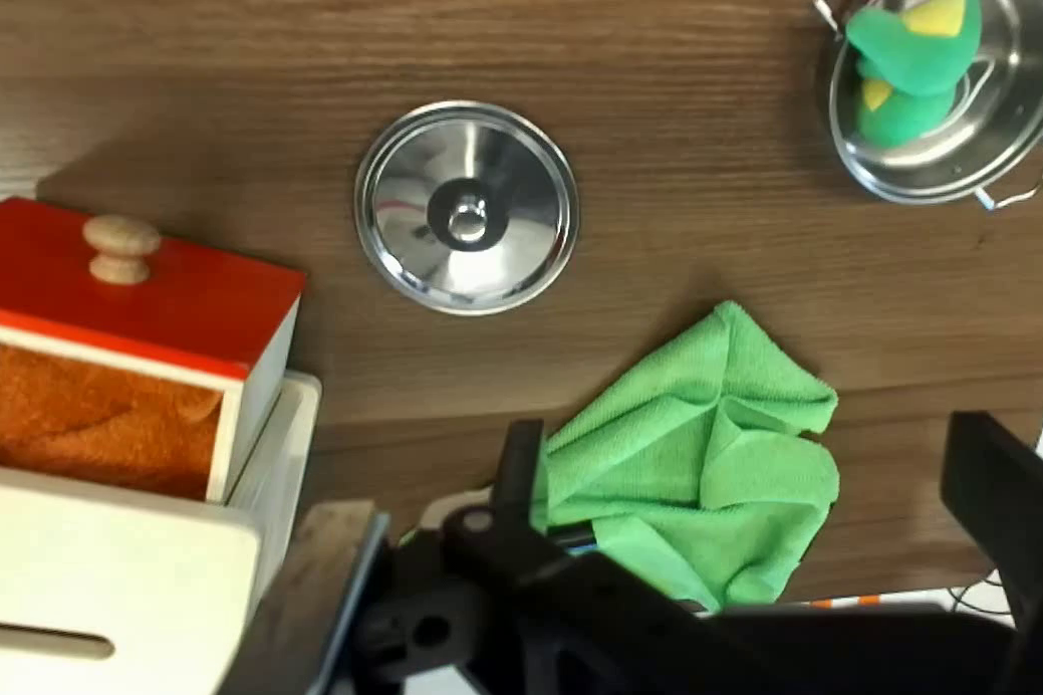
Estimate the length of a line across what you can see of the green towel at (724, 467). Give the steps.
Real span ≈ 14.2 cm
Edges: (602, 394), (820, 524)
Apparent span = √((820 - 602)² + (524 - 394)²) = 254 px
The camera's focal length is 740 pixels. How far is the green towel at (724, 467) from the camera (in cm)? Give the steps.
Depth = focal length · real span / apparent span = 740 · 14.2 / 254 = 41.4 cm
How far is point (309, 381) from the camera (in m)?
0.354
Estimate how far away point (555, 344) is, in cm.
36.7
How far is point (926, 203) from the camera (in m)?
0.350
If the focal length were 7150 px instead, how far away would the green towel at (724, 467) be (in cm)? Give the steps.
Depth = focal length · real span / apparent span = 7150 · 14.2 / 254 = 399.7 cm
